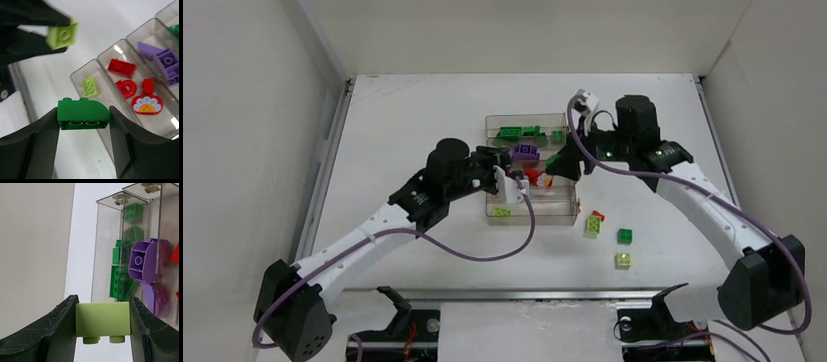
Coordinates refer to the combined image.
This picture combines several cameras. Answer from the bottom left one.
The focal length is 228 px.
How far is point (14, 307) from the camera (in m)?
0.557
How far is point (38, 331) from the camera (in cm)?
8.8
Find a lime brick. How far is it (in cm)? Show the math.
Position in the image: (101, 319)
Edges: (102, 303), (103, 336)
Span in the image = sqrt((103 - 102)^2 + (336 - 303)^2) = 33 px
Actual span: about 1.9 cm
Depth = focal length * actual span / span in the image = 228 * 1.9 / 33 = 13.1 cm
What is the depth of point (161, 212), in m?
0.327
